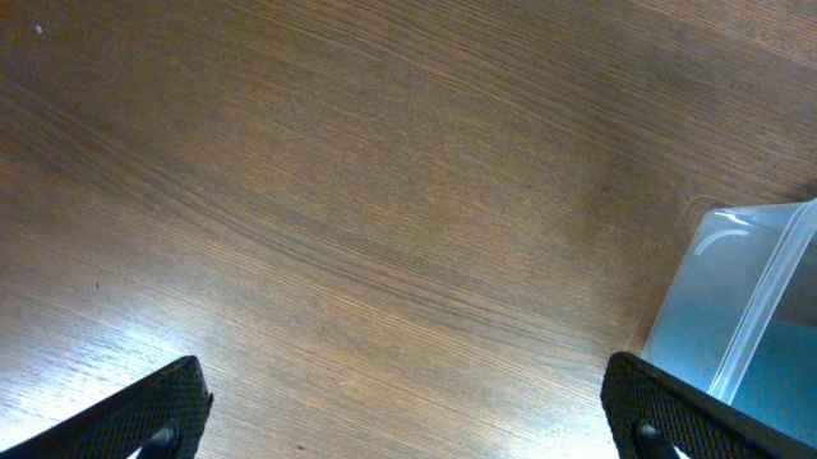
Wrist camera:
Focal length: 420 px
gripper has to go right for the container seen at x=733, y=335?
yes
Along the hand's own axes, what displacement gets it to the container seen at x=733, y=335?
16.5 cm to the right / 6.7 cm down / 9.3 cm forward
